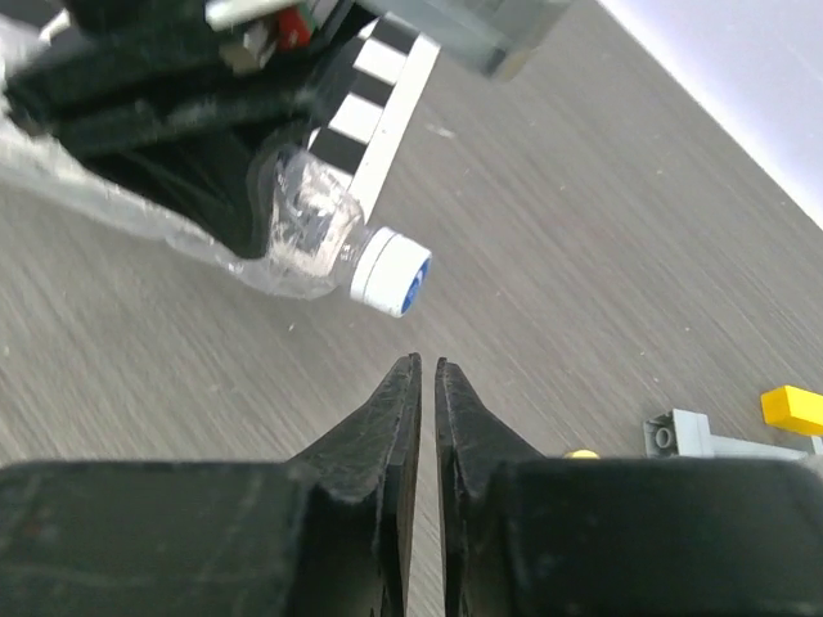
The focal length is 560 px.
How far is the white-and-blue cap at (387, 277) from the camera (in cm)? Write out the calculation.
True span ≈ 2.9 cm
Endpoints: (373, 307), (407, 238)
Apparent span = √((407 − 373)² + (307 − 238)²) = 77 px
Depth = focal length × true span / apparent span = 560 × 2.9 / 77 = 21.1 cm
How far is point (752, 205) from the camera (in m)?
0.560
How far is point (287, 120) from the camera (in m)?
0.139
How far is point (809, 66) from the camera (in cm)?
54.8
